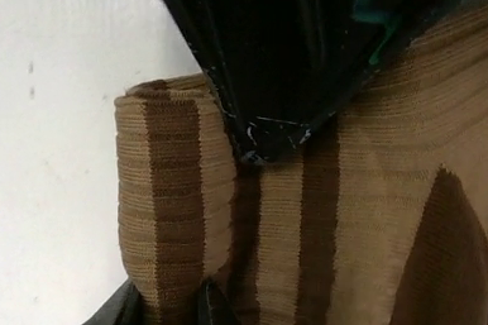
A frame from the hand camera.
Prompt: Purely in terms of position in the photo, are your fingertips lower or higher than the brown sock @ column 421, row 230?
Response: lower

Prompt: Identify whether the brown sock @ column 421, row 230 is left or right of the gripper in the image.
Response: right

